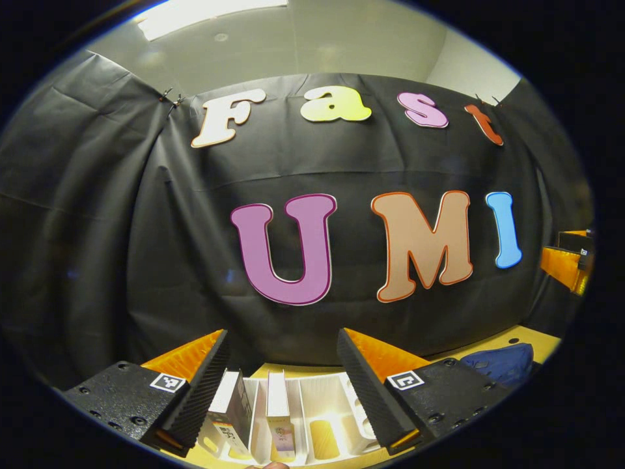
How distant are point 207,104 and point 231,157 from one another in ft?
1.148

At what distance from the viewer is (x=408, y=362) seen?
0.086 m

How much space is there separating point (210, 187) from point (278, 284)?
0.384 m

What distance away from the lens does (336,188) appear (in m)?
0.516

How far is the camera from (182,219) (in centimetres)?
55.1

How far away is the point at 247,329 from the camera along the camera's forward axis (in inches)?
21.64

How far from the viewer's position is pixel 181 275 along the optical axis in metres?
0.531

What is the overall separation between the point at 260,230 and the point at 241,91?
2.099 ft

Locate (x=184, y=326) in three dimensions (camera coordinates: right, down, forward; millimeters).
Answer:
(-389, 329, 500)

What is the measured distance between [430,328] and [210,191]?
31.91 inches

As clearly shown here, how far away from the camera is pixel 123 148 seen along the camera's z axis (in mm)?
440

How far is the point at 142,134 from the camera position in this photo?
0.505 m

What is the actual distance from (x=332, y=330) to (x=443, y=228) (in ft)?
1.424

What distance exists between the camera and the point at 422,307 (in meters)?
0.497

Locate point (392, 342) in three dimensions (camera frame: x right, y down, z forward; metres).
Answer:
(0.252, 0.357, 0.514)

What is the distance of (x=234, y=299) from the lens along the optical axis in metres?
0.544

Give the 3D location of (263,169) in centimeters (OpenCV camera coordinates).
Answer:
(-13.3, -21.0, 55.4)

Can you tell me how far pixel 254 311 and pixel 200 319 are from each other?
187mm
